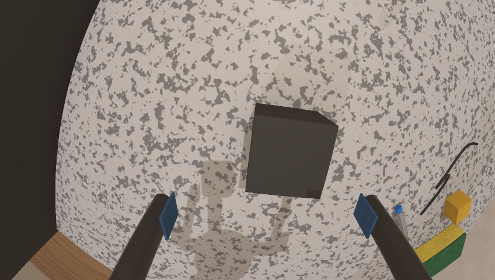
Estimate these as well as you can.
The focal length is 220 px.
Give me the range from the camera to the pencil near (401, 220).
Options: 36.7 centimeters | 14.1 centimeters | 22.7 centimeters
22.7 centimeters
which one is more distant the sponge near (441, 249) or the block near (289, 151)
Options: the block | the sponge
the sponge
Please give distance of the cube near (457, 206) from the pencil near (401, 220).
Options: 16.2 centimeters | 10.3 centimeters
10.3 centimeters
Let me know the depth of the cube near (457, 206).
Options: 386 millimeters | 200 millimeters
200 millimeters
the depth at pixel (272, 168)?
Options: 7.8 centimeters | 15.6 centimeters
15.6 centimeters
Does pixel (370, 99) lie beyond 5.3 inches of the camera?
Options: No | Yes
Yes
